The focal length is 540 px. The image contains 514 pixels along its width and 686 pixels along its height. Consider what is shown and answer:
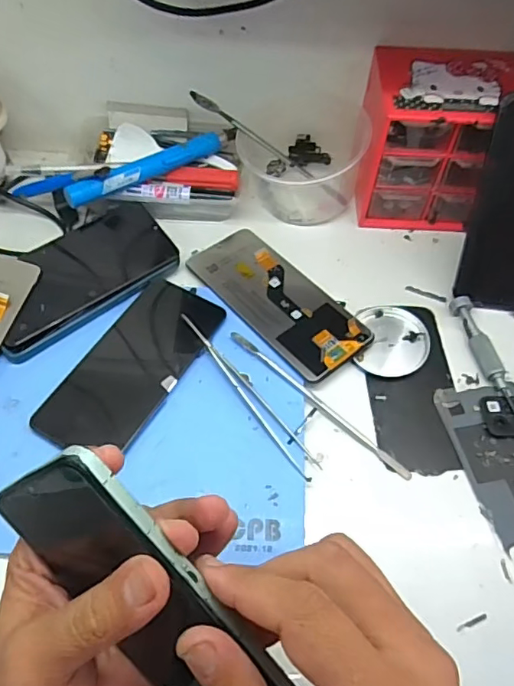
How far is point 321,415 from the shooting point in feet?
1.33

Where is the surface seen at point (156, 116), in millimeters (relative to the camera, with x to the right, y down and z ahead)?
(-100, -224, 536)

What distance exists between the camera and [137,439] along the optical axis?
1.253ft

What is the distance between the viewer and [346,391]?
16.41 inches

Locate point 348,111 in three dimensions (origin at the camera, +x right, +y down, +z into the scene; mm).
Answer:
(89, -224, 524)

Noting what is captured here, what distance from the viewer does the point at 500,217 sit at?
44.3 centimetres

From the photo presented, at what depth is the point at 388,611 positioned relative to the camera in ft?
0.65

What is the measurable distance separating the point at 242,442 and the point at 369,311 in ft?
0.53

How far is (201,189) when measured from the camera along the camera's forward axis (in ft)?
1.62

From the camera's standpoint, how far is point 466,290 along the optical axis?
464 mm

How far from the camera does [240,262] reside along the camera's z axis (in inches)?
18.89

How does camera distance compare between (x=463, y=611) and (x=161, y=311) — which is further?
(x=161, y=311)

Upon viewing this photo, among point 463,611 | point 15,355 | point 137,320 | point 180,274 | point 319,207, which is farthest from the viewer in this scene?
point 137,320

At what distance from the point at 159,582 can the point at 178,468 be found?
18.0cm

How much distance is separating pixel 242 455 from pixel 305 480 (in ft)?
0.15

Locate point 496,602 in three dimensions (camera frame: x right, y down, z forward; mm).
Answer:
(150, 163, 340)

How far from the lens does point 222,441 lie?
1.271ft

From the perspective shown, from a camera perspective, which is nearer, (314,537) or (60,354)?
(314,537)

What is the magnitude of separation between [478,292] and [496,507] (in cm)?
18.4

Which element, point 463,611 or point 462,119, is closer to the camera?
point 463,611

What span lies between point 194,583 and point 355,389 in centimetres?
24.0

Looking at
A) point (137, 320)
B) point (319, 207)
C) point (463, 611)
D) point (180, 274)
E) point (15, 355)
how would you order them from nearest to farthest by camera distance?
point (463, 611)
point (15, 355)
point (180, 274)
point (319, 207)
point (137, 320)

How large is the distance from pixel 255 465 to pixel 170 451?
6.0 centimetres
